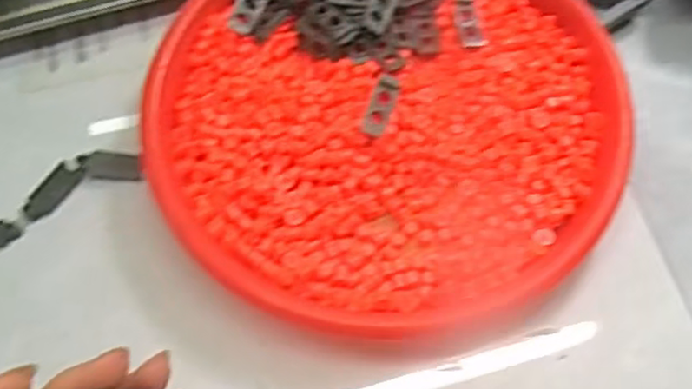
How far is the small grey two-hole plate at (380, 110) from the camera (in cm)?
35.9
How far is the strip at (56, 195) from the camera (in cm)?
35.6
